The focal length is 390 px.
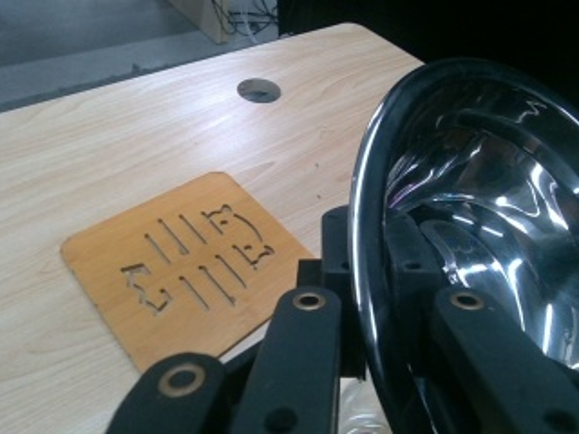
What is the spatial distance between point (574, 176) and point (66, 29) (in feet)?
6.094

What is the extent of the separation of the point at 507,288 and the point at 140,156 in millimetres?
312

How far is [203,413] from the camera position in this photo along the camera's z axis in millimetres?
52

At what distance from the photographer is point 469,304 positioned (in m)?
0.070

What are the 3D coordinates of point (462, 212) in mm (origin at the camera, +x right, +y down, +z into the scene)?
(82, -2, 179)

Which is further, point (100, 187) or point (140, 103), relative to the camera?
point (140, 103)

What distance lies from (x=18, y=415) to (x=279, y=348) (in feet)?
0.766

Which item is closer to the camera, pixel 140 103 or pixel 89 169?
pixel 89 169

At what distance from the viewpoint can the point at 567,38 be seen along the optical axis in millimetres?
925

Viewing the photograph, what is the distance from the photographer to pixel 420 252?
0.084 m

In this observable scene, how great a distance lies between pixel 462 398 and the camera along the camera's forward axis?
60 millimetres

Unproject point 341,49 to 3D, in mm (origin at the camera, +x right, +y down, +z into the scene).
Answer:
(72, -231, 535)

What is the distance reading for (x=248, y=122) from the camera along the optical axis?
1.341ft

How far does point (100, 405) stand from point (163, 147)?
0.222 metres

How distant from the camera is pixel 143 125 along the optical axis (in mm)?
388

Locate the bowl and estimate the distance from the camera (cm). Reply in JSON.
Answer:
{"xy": [525, 225], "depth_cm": 17.8}

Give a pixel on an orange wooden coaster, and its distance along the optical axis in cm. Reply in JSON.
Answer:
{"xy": [185, 263], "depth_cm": 29.2}

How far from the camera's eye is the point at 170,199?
1.075 ft

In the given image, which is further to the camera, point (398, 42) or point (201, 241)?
point (398, 42)
